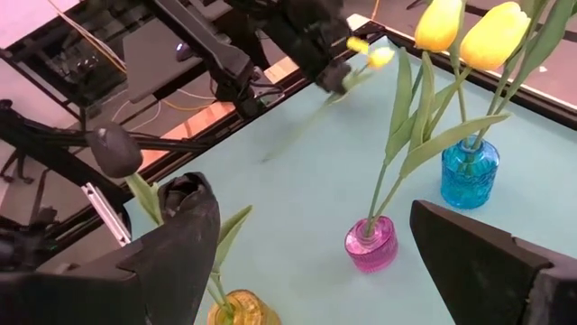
Cutting the photo along a vertical line between the purple vase at pixel (371,249) and the blue vase at pixel (470,165), which half, left or right, would the blue vase at pixel (470,165) end up in?
right
If the gripper pushed the blue vase at pixel (470,165) sideways away from itself, which way would the blue vase at pixel (470,165) slide, right or left, from the camera's view?
right
